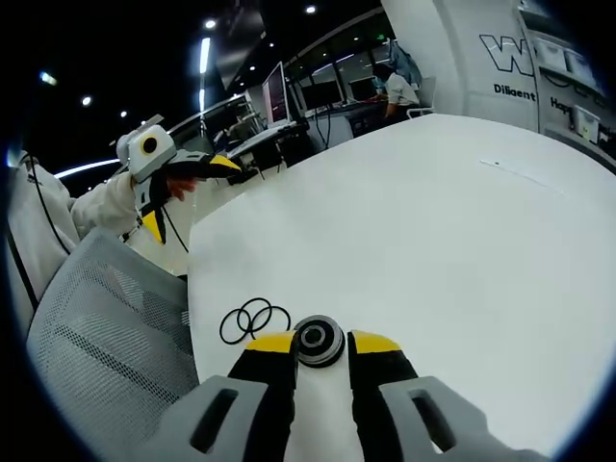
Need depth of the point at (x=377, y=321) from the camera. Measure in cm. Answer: Depth: 15 cm.
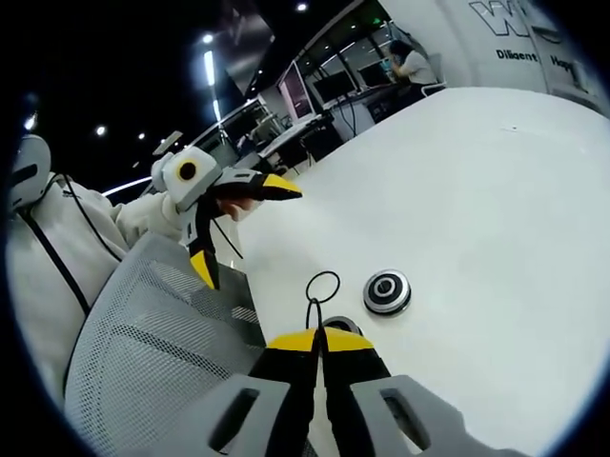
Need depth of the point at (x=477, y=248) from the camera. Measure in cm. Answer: Depth: 15 cm.
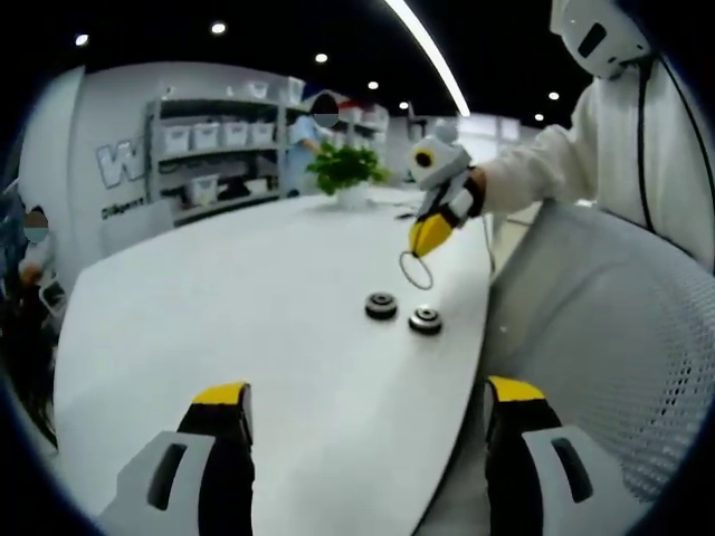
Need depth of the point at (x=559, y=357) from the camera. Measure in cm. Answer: Depth: 12 cm.
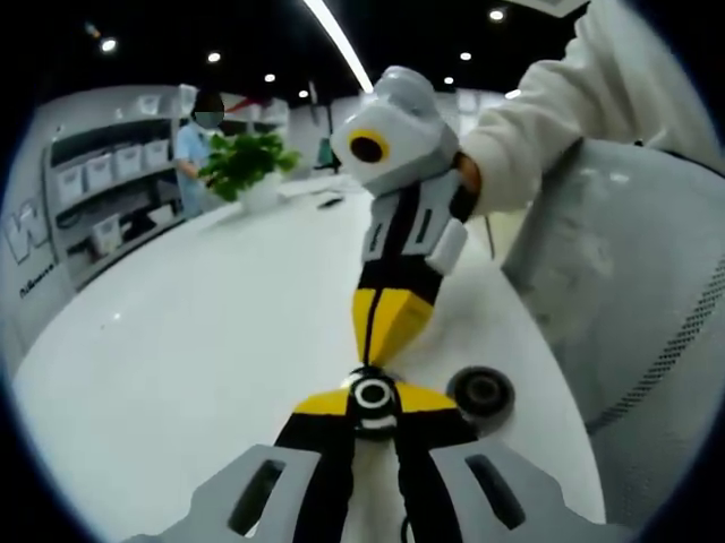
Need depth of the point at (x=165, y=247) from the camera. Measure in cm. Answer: Depth: 57 cm.
